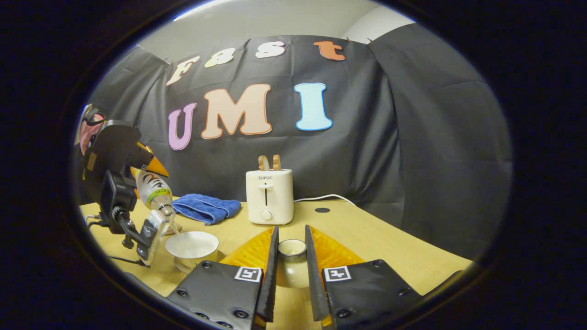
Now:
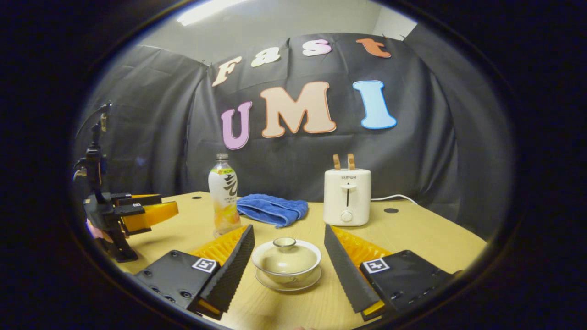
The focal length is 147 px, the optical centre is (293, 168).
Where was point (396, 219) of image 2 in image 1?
[325, 219]
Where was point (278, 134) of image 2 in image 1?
[215, 136]
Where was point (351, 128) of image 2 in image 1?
[286, 130]
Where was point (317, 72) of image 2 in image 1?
[263, 74]
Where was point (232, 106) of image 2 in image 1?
[179, 106]
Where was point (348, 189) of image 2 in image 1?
[266, 189]
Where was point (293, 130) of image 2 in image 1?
[230, 131]
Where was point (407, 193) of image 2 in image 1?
[342, 193]
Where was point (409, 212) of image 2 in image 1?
[341, 211]
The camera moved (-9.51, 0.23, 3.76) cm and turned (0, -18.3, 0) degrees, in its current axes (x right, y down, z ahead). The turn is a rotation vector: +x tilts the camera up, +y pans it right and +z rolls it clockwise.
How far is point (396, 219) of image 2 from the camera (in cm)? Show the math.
Same point in image 1: (325, 219)
Lens distortion: too large to triangulate
Depth ≈ 38.0 cm
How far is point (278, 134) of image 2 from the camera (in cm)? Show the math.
Same point in image 1: (215, 136)
Lens distortion: too large to triangulate
Depth ≈ 74.8 cm
